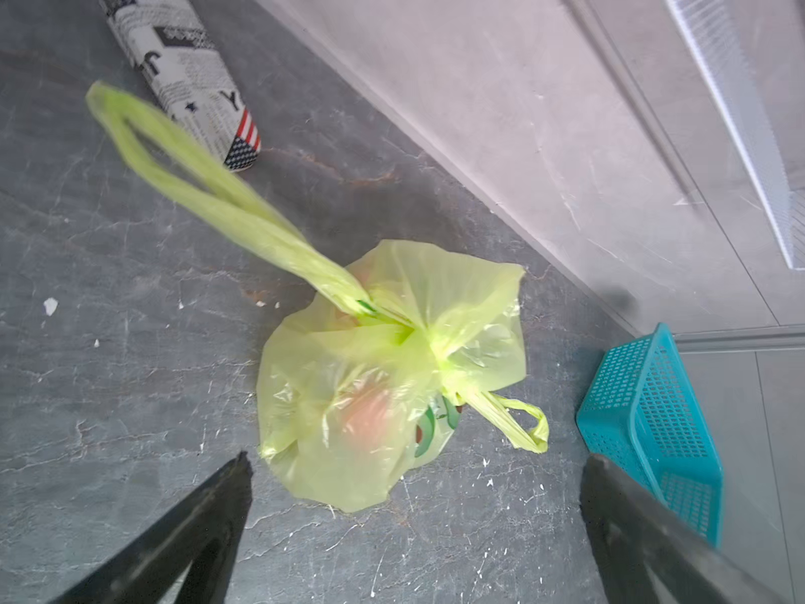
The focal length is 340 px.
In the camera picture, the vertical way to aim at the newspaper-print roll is up.
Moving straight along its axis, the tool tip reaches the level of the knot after fourteen centimetres.
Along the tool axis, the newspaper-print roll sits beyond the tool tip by twenty-four centimetres.
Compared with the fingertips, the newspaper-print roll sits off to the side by eighteen centimetres to the left.
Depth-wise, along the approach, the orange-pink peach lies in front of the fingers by ten centimetres.
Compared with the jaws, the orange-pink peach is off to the left.
